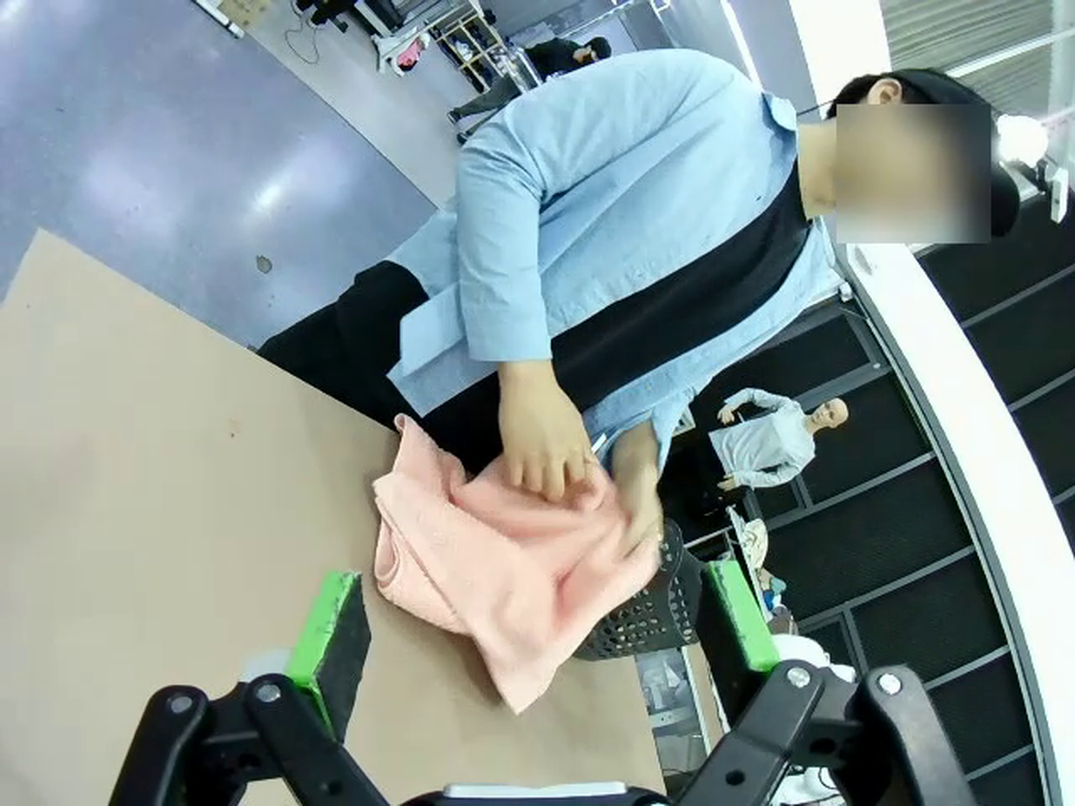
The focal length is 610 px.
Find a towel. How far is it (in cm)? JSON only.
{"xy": [481, 571], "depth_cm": 68.2}
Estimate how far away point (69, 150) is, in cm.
129.1
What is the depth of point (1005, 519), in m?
3.584
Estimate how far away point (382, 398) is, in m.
0.779
